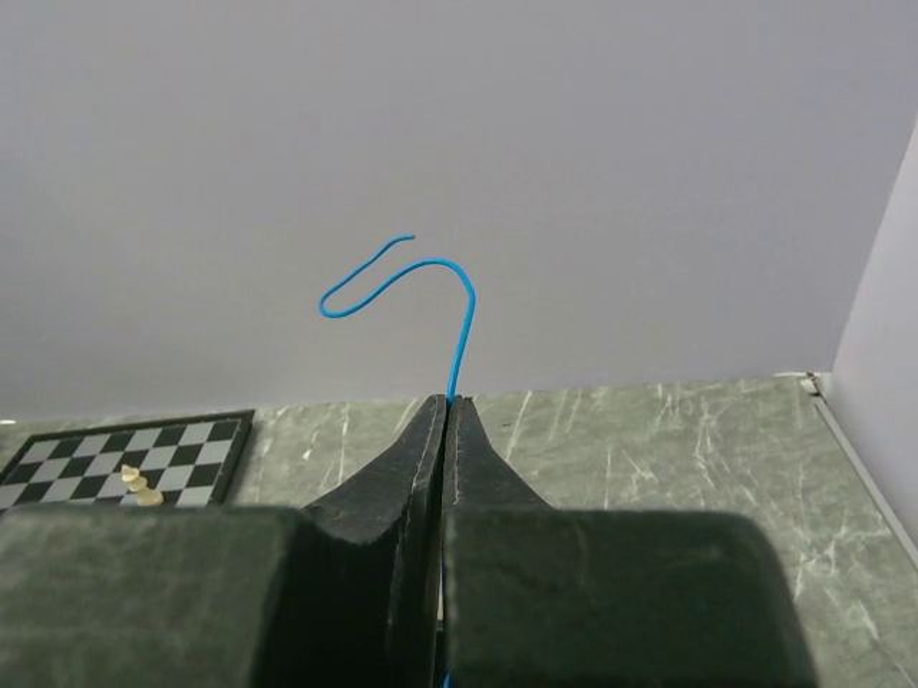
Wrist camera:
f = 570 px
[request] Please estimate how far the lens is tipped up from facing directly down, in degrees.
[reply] 53°.
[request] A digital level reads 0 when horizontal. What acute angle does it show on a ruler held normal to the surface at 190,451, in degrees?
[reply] 90°.
